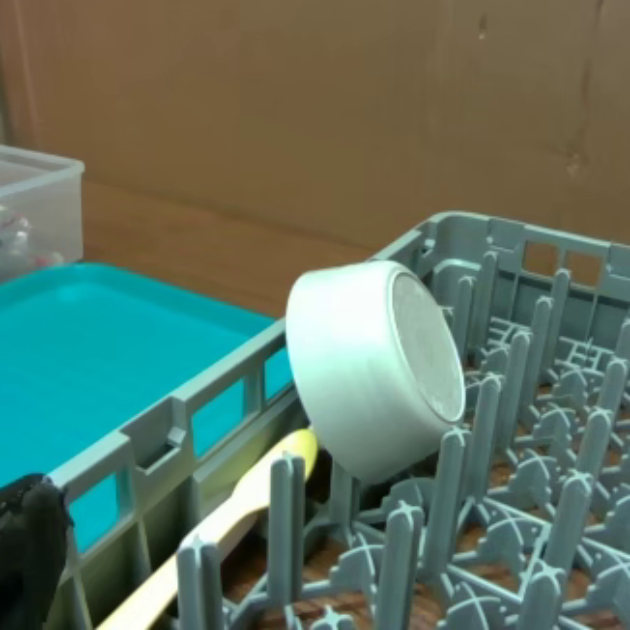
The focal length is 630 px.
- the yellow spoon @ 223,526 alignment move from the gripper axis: 5.9cm left / 13.9cm down
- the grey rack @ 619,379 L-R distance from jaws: 16.2cm right
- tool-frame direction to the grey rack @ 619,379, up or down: down
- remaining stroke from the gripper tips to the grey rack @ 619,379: 26.0cm
